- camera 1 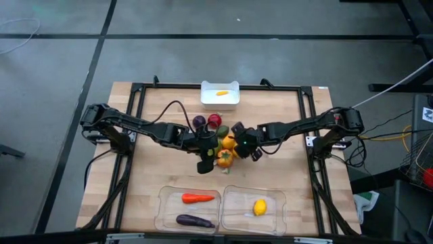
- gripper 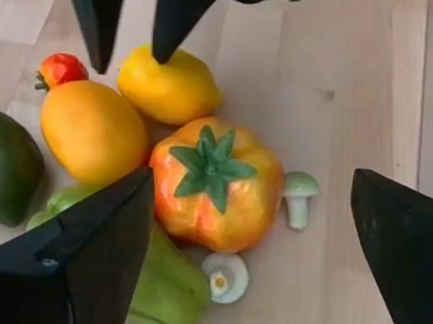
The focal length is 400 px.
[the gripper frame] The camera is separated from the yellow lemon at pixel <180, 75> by 0.257 m.
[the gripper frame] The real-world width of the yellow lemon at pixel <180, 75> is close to 0.068 m.
